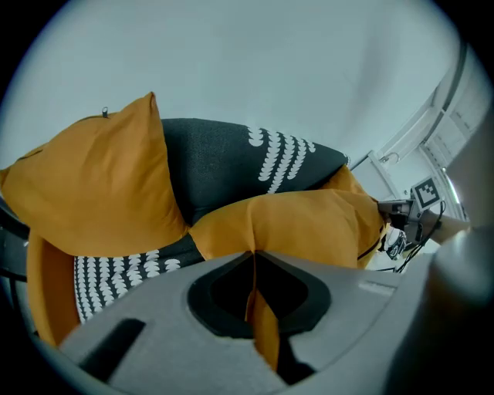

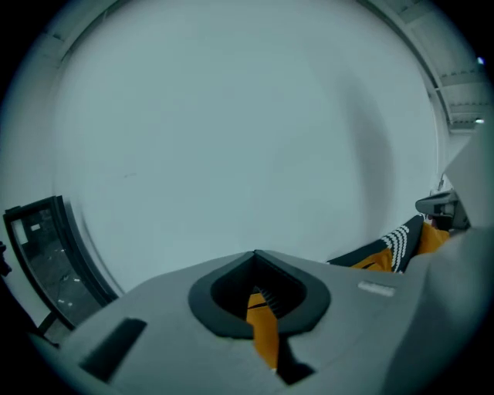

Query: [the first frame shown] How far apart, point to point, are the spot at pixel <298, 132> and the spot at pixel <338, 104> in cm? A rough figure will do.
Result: I get 20 centimetres.
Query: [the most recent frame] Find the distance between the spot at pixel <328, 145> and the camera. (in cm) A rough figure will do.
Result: That's 27 centimetres.
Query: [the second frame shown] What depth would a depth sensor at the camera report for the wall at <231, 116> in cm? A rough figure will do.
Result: The depth is 24 centimetres.
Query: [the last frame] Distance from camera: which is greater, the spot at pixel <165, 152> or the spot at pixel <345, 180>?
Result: The spot at pixel <345, 180> is further away.
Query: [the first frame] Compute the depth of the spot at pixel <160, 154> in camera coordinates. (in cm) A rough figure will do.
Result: About 14 centimetres from the camera.
